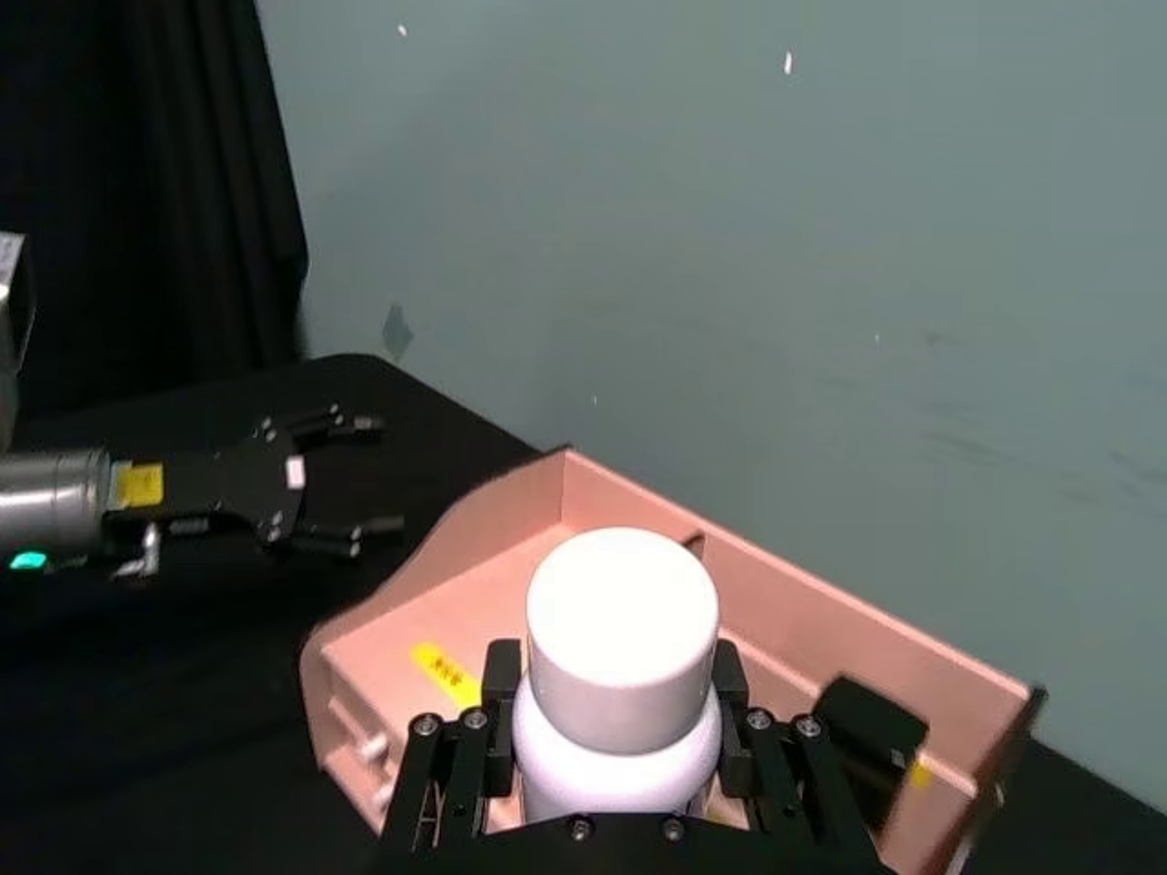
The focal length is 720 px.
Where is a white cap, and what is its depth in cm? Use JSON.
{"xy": [622, 602], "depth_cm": 12.4}
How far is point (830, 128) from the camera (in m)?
0.435
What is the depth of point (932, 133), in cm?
39.5
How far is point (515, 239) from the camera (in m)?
0.677
